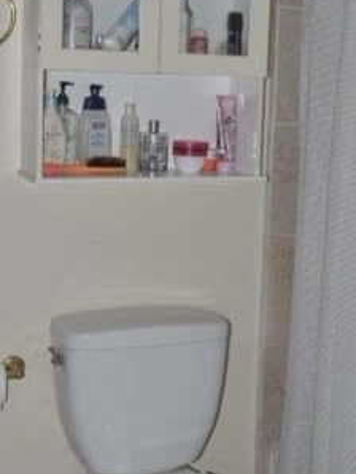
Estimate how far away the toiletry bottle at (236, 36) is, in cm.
242.8
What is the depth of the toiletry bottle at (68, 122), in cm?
233.2
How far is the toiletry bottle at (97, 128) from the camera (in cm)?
238.5
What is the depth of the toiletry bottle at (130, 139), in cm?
245.5
